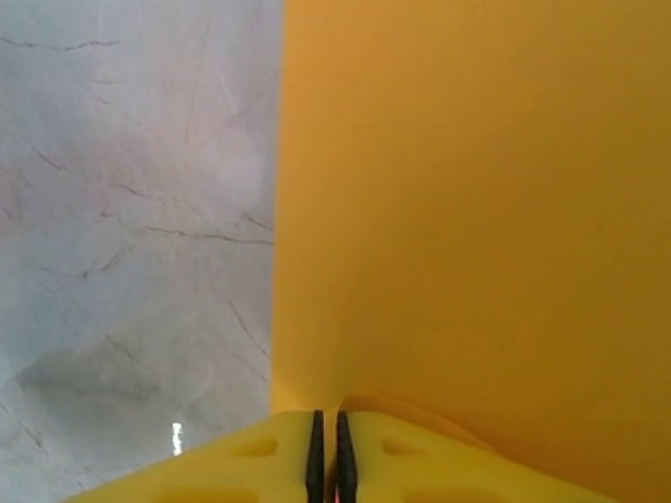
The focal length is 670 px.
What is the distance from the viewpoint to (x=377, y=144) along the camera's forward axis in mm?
83

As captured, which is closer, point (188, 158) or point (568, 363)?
point (568, 363)

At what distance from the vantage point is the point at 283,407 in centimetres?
11.2

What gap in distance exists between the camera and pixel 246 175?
0.10 meters

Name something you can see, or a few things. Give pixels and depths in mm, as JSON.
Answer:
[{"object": "paper", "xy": [565, 124], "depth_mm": 68}]

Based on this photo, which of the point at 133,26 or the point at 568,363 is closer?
the point at 568,363

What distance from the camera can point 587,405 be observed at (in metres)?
0.08

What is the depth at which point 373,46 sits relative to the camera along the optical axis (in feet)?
0.26

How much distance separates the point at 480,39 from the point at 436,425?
51mm

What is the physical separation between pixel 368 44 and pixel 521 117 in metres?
0.02

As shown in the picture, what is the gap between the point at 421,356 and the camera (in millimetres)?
90

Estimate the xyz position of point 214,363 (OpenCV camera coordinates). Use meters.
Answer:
(-0.022, 0.020, 0.120)

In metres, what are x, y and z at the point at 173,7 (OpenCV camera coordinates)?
(-0.024, -0.037, 0.097)

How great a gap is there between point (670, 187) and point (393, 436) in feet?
0.14

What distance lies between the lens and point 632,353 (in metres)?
0.07

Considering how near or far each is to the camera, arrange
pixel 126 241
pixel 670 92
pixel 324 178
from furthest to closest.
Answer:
pixel 126 241
pixel 324 178
pixel 670 92

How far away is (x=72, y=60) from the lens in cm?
11.7
